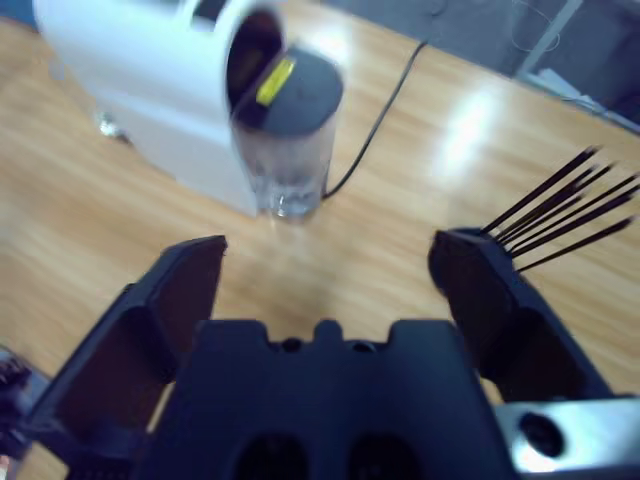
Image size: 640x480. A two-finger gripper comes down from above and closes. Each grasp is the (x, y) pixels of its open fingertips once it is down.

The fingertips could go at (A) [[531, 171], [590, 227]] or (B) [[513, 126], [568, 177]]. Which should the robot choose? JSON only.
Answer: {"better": "A", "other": "finger_hits_object"}

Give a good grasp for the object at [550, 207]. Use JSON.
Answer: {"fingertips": [[545, 181], [578, 217]]}

